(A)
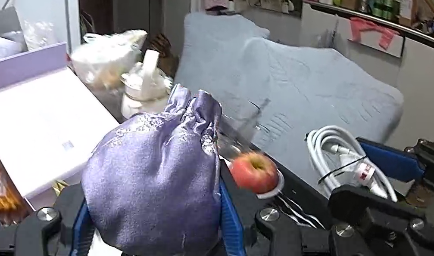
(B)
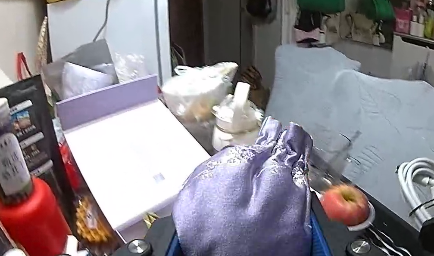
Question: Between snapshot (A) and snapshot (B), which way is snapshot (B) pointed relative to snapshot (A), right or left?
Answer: left

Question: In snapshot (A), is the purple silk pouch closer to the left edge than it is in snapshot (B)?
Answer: yes

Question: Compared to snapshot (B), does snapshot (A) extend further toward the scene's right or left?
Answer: right

